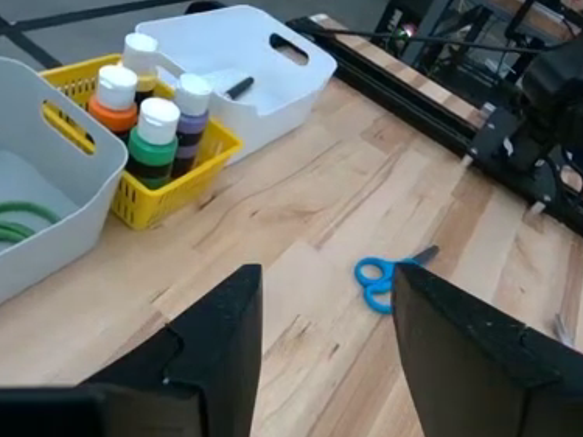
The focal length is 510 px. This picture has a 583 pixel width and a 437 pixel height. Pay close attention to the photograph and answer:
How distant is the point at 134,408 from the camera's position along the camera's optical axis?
3.8cm

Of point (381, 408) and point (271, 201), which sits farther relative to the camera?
point (271, 201)

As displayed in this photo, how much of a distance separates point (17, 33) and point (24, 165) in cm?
195.7

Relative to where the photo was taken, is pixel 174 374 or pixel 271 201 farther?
pixel 271 201

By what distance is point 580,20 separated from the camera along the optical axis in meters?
1.657

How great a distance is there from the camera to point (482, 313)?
8.1 cm

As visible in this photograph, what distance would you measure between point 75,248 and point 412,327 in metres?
0.298

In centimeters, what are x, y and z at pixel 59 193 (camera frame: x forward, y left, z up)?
(38.6, 17.9, 1.9)

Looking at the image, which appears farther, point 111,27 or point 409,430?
point 111,27

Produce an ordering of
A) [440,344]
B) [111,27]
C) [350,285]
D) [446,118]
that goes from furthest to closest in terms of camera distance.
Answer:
1. [111,27]
2. [446,118]
3. [350,285]
4. [440,344]

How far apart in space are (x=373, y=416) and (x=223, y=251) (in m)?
0.168

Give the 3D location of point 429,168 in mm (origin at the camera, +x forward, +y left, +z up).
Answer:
(627, -172, 62)

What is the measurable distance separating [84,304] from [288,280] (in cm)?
15.6

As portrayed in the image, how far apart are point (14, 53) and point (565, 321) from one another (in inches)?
80.48

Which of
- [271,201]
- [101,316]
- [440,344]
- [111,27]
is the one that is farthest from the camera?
[111,27]

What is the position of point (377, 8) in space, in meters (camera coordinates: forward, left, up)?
(3.774, -0.652, 1.599)

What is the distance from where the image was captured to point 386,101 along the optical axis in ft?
2.305

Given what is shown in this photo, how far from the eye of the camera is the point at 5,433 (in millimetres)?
35

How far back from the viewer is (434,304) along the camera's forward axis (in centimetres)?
8.5

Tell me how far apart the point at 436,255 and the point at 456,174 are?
17.5 cm

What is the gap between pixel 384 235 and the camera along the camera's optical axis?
1.641ft

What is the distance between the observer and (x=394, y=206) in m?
0.543

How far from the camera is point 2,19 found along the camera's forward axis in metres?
2.018
